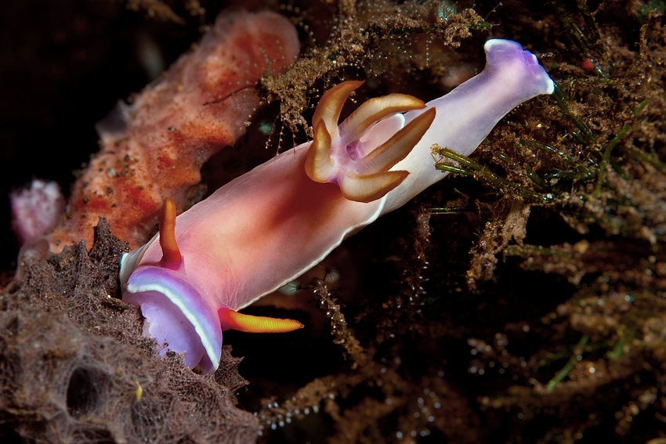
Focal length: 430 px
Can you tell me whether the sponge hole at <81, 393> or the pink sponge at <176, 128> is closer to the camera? the sponge hole
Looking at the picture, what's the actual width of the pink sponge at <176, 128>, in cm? 1.2 cm
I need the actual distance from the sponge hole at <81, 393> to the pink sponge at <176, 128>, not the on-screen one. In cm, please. 3.3 cm
